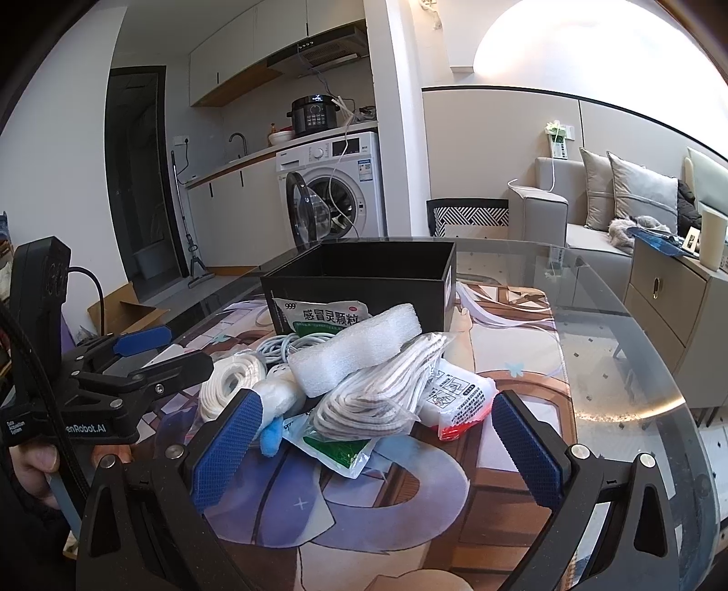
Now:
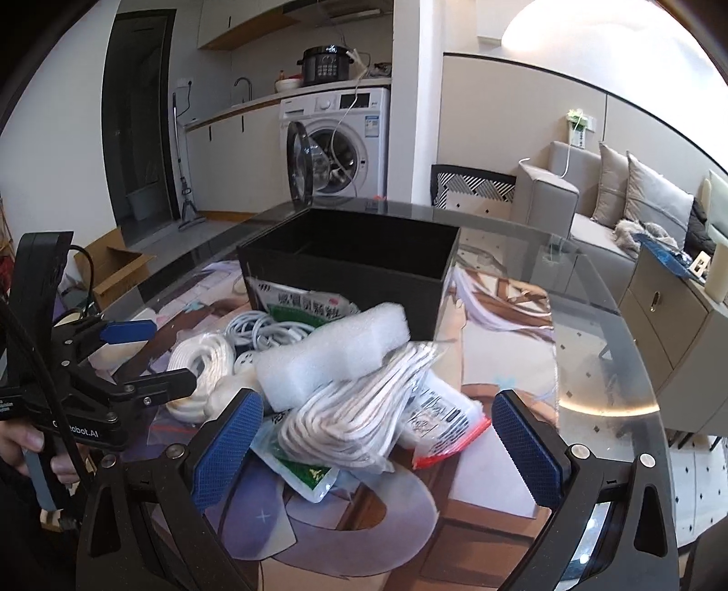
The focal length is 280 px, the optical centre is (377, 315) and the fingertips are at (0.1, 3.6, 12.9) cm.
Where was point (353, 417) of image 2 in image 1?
[380, 386]
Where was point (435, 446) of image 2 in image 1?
[457, 416]
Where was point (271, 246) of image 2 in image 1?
[291, 275]
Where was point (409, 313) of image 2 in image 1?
[418, 310]
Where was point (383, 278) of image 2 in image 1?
[392, 284]
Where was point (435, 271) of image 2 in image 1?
[436, 274]
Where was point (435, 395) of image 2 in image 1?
[450, 376]
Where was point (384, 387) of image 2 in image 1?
[403, 363]
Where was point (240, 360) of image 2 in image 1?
[273, 371]
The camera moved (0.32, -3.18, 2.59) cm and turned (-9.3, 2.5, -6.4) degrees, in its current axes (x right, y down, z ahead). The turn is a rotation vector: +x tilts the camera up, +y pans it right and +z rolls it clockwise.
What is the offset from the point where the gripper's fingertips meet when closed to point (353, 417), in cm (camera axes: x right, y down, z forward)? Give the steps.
Match in image 1: (380, 386)
Lens distortion: small
With the camera's turn undone = (380, 386) rotated by (9.3, -2.5, 6.4) degrees = (363, 338)
Disparity in y = 338 - 417 = -79 px
Pixels from centre = 338 - 315 = 23 px
Depth = (focal length * move down - pixels from centre * move ahead) / disparity = (280 * (-3.18) - 23 * 2.59) / (-79) = (-890.4 - 59.57) / (-79) = -949.97 / (-79) = 12.0 cm
Right of the camera ≈ -1.1 cm
Down from the camera ≈ 4.6 cm
Offset = (right, down, depth) - fingertips = (-1.1, 4.6, 12.0) - (0.1, 3.6, 12.9) = (-1.2, 1.0, -0.9) cm
Between the fingers? yes
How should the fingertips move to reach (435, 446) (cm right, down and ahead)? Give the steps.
Match in image 1: (457, 416)
Lens distortion: small
With the camera's turn undone = (457, 416) rotated by (9.3, -2.5, 6.4) degrees = (432, 373)
Disparity in y = 373 - 446 = -73 px
Pixels from centre = 373 - 315 = 58 px
Depth = (focal length * move down - pixels from centre * move ahead) / disparity = (280 * (-3.18) - 58 * 2.59) / (-73) = (-890.4 - 150.22) / (-73) = -1040.62 / (-73) = 14.3 cm
Right of the camera ≈ 3.3 cm
Down from the camera ≈ 7.4 cm
Offset = (right, down, depth) - fingertips = (3.3, 7.4, 14.3) - (0.1, 3.6, 12.9) = (3.2, 3.8, 1.4) cm
Between the fingers? no
